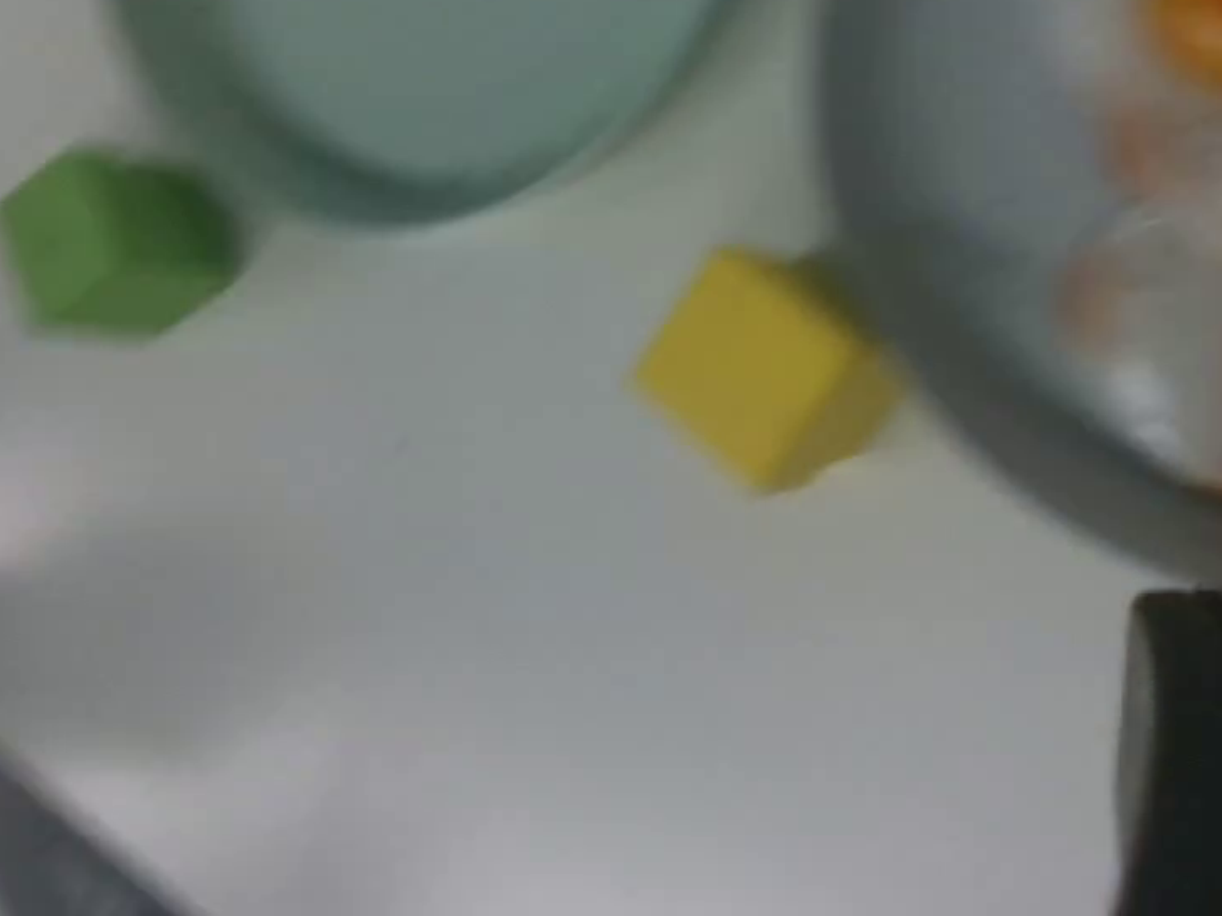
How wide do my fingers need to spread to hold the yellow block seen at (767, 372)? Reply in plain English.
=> The physical width of the yellow block seen at (767, 372) comes out to 0.045 m.
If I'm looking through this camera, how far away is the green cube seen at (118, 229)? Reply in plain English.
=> In camera coordinates, the green cube seen at (118, 229) has a depth of 0.353 m.
